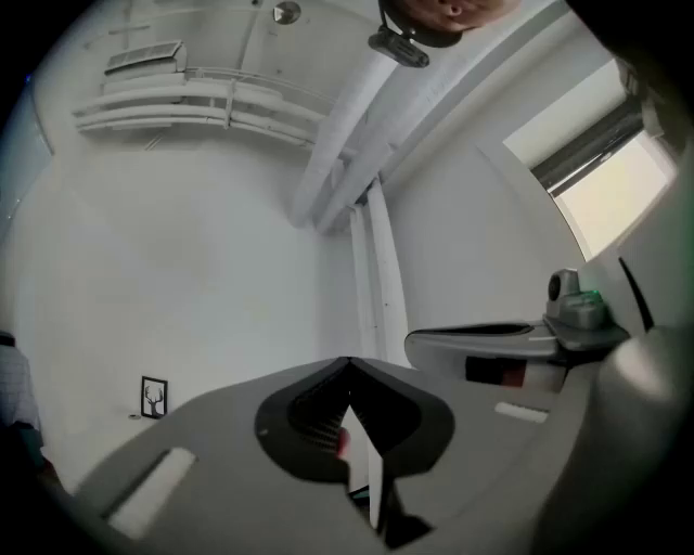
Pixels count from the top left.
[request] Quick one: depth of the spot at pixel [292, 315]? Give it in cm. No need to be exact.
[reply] roughly 94 cm
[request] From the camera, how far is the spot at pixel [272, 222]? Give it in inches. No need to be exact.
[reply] roughly 43 in
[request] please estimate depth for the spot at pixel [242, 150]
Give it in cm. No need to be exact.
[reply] roughly 117 cm
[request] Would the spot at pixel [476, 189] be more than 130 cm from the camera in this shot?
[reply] nope
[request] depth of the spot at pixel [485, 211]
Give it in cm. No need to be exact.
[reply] roughly 55 cm
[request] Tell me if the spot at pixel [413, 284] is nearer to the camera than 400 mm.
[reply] nope
